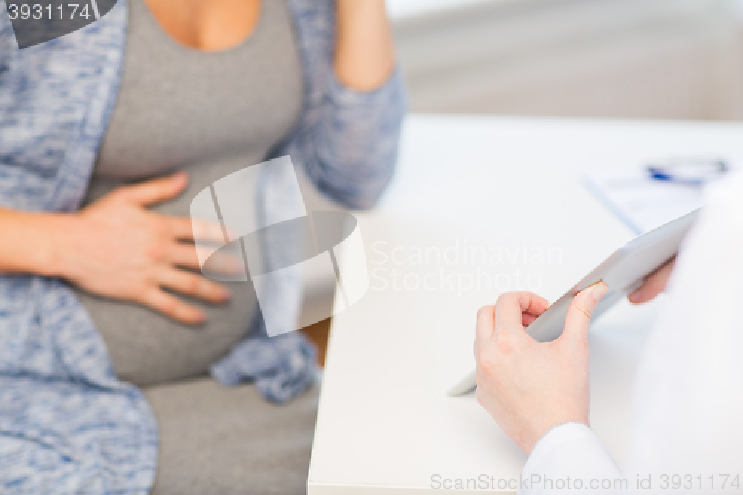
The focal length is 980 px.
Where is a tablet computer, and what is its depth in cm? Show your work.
Location: (612, 275)
Opposite edges: (449, 394), (696, 216)
Apparent span = sqrt((696 - 449)^2 + (394 - 216)^2) = 304 px
Physical span: about 21.0 cm
Depth = focal length * physical span / apparent span = 980 * 21.0 / 304 = 67.7 cm
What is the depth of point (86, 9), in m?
0.804
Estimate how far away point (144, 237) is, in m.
0.862
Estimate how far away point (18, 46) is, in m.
0.798
